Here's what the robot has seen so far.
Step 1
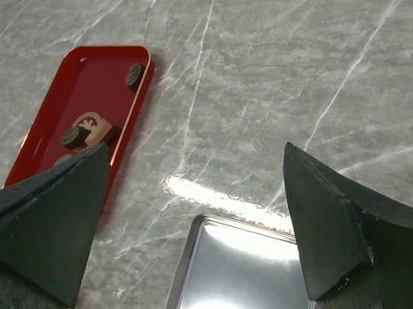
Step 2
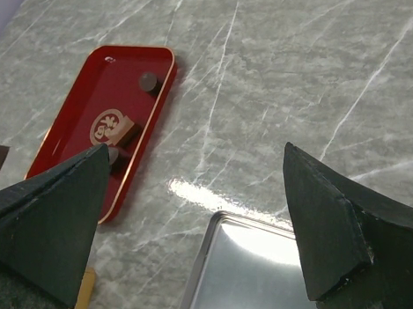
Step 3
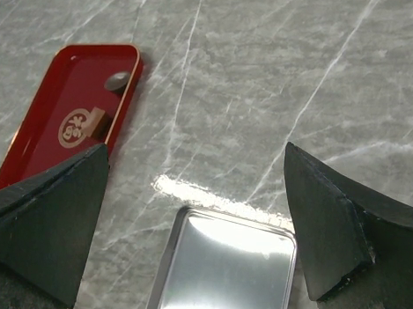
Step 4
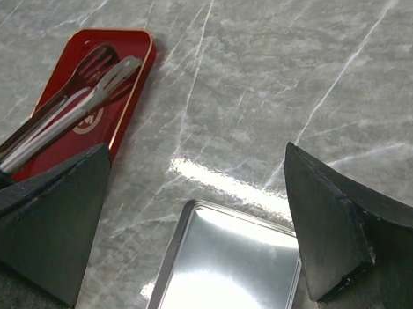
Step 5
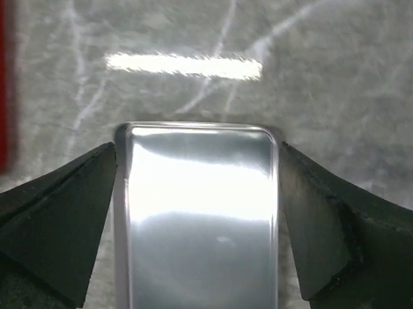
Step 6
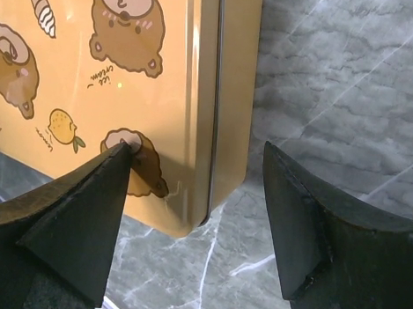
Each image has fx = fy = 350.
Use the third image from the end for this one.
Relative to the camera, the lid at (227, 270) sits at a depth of 11.8 inches.
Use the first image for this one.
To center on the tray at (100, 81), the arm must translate left.
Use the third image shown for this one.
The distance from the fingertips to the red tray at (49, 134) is 15.3 inches.
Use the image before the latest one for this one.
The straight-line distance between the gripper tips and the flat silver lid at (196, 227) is 4.5 inches.
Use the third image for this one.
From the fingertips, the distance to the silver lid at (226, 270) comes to 7.8 inches.
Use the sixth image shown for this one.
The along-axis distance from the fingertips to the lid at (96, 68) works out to 1.0 inches.
